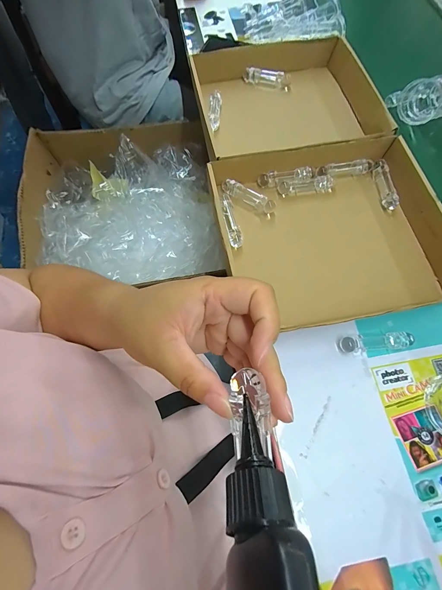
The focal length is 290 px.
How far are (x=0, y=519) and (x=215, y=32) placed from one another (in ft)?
2.957

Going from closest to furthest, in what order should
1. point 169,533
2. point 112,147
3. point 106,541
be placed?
1. point 106,541
2. point 169,533
3. point 112,147

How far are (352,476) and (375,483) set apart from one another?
0.088 feet

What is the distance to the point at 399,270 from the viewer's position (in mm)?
454

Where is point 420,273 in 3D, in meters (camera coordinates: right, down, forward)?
(0.308, -0.033, 0.446)

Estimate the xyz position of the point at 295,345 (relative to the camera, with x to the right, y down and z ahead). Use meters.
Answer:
(0.102, 0.069, 0.395)

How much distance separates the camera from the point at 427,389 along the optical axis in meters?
0.374

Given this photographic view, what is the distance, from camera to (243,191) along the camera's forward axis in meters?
0.474

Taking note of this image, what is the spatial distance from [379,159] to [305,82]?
0.853 ft

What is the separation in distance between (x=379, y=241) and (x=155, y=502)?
0.467 meters

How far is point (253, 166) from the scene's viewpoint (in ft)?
1.531

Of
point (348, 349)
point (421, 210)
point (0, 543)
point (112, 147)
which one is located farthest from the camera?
point (112, 147)

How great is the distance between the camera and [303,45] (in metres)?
0.574

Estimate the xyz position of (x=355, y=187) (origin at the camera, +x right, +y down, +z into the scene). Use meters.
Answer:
(0.225, -0.181, 0.485)

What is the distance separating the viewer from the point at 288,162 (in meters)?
0.471

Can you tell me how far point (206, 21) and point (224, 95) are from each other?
10.00 inches

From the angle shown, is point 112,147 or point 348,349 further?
point 112,147

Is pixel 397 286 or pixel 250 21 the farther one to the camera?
pixel 250 21

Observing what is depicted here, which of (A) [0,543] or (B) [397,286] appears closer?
(A) [0,543]

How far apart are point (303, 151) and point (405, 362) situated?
1.142 feet

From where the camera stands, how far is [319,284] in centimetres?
47.2

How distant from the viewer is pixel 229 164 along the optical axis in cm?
45.6

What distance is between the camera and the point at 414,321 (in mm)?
414
